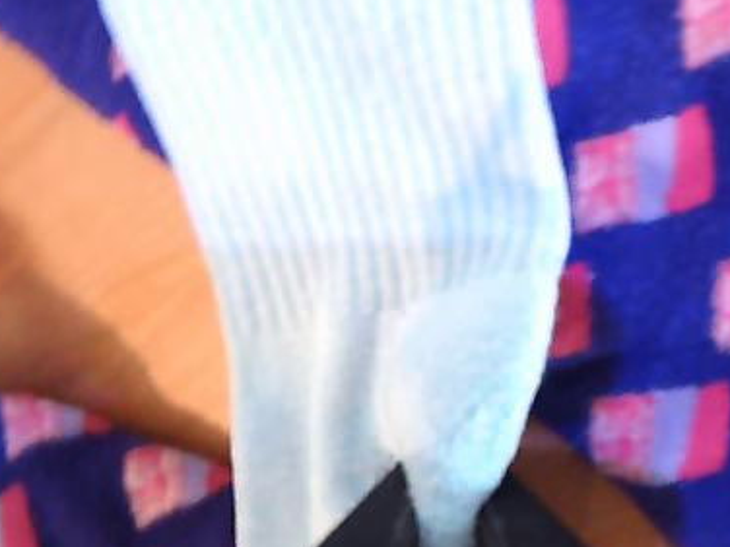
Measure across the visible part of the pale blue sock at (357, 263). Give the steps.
Real size ~ 6.0 cm
Edge pixels: (216, 288), (570, 227)
Size in the image = sqrt((570 - 216)**2 + (288 - 227)**2) = 359 px
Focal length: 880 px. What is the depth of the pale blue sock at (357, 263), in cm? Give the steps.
Depth = focal length * real size / size in the image = 880 * 6.0 / 359 = 14.7 cm
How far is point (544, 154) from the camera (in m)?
0.134
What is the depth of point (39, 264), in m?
0.184
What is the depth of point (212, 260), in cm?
14.7
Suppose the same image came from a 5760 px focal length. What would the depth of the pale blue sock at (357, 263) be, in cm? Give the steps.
Depth = focal length * real size / size in the image = 5760 * 6.0 / 359 = 96.3 cm
